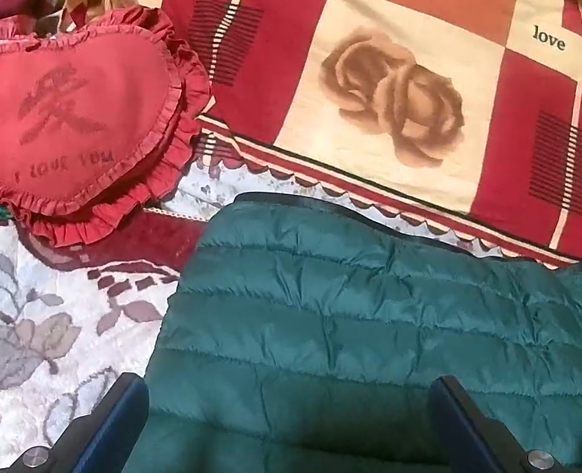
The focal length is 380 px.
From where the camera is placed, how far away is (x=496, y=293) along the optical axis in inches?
8.97

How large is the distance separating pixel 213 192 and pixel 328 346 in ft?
1.208

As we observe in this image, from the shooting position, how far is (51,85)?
420 mm

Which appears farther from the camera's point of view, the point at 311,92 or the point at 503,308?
the point at 311,92

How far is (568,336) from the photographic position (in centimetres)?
19.8

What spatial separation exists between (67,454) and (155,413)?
10.7cm

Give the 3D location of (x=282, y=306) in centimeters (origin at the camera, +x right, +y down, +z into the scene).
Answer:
(-0.5, 4.0, 21.7)

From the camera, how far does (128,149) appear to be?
1.536 feet

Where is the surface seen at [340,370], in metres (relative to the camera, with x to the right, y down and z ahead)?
(0.025, 0.066, 0.181)

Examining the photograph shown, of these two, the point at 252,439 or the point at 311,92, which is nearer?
the point at 252,439

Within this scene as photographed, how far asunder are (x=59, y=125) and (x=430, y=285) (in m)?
0.465

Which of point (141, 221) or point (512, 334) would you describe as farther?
point (141, 221)

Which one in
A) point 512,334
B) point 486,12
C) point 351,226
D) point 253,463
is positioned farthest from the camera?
point 486,12

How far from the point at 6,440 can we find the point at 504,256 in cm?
59.9

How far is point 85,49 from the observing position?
45.5 cm

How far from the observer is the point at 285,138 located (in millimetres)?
500

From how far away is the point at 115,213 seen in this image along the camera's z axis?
0.474 m

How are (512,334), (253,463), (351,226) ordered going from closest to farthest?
(253,463) < (512,334) < (351,226)

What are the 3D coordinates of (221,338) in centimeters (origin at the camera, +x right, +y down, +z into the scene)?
(-3.8, 5.5, 20.0)

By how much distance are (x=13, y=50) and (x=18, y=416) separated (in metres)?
0.496

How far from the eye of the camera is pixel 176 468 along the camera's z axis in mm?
143

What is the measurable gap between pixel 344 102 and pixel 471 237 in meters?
0.246

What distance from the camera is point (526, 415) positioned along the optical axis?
0.149 metres
